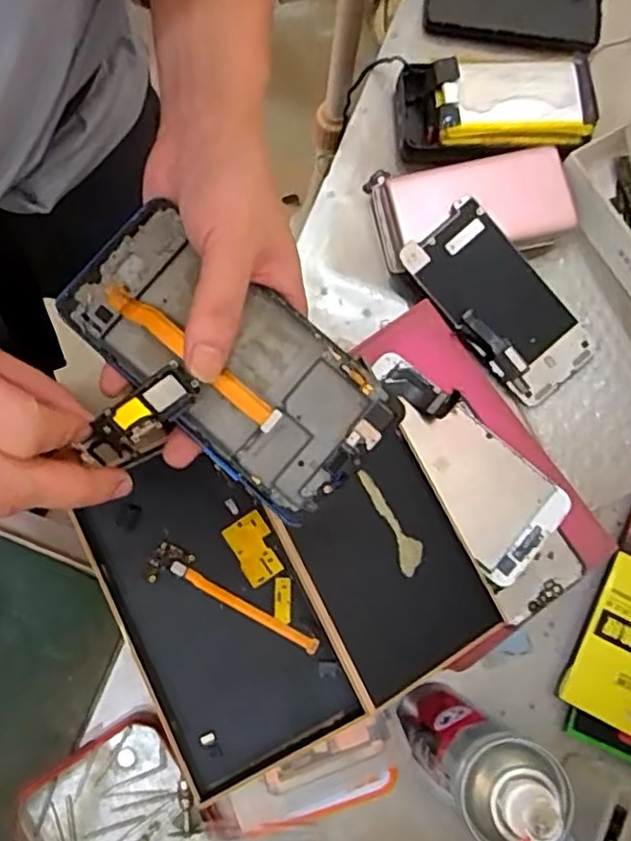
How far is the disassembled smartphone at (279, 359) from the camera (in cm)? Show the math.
Opposite edges: (106, 245), (353, 474)
Physical size parallel to the image plane ≈ 15.3 cm
Apparent size = √((353 − 106)² + (474 − 245)²) = 337 px
Focal length ≈ 650 px
Distance = focal length × physical size ÷ apparent size = 650 × 15.3 ÷ 337 = 29.5 cm
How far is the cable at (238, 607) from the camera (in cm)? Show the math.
Opposite edges: (171, 564), (318, 649)
Physical size parallel to the image plane ≈ 9.9 cm
Apparent size = √((318 − 171)² + (649 − 564)²) = 170 px
Distance = focal length × physical size ÷ apparent size = 650 × 9.9 ÷ 170 = 37.9 cm
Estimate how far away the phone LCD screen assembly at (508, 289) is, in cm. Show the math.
Opposite edges: (434, 228), (565, 382)
Physical size parallel to the image plane ≈ 14.1 cm
Apparent size = √((565 − 434)² + (382 − 228)²) = 202 px
Distance = focal length × physical size ÷ apparent size = 650 × 14.1 ÷ 202 = 45.4 cm
